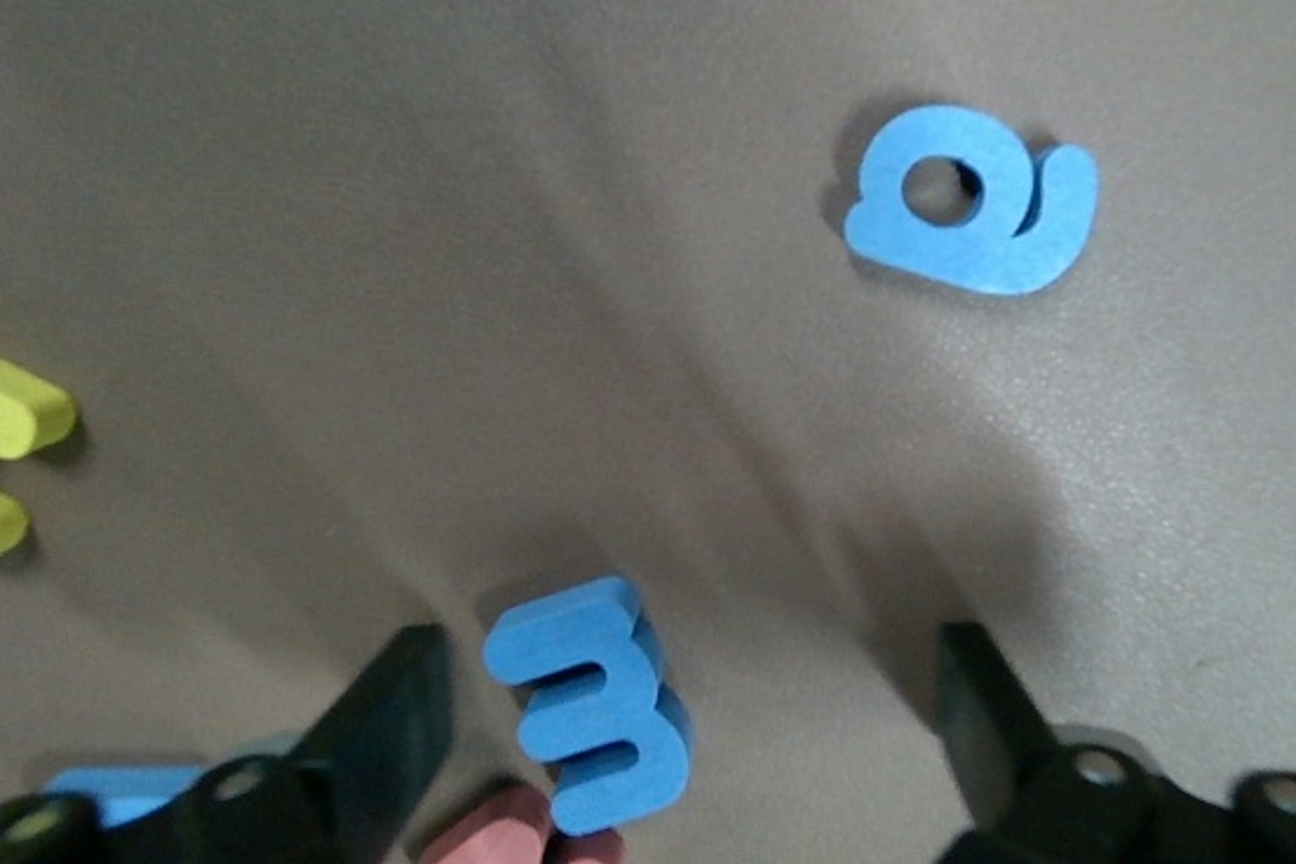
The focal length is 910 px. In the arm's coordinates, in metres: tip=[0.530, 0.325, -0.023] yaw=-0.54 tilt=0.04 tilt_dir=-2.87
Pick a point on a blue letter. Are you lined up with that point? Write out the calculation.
Blue letter: pixel (588, 703)
Spot straight below the gripper: (696, 637)
Gap right in the image ≈ -0.015 m
Gap up in the image ≈ 0.003 m
Image right, in the arm's axes = (cos(yaw), sin(yaw)) = (cos(-0.54), sin(-0.54)) = (0.858, -0.514)
Image up, in the arm's axes = (-sin(yaw), cos(yaw)) = (0.514, 0.858)
Move = gap right × image right + gap up × image up = -0.015 × (0.858, -0.514) + 0.003 × (0.514, 0.858) = (-0.011, 0.010) m
New position = tip + move = (0.530, 0.325) + (-0.011, 0.010) = (0.519, 0.335) m
Distance to move = √((-0.011)² + 0.010²) = 0.015 m
Lined up (within 0.02 m)? 0.015 < 0.02, so yes
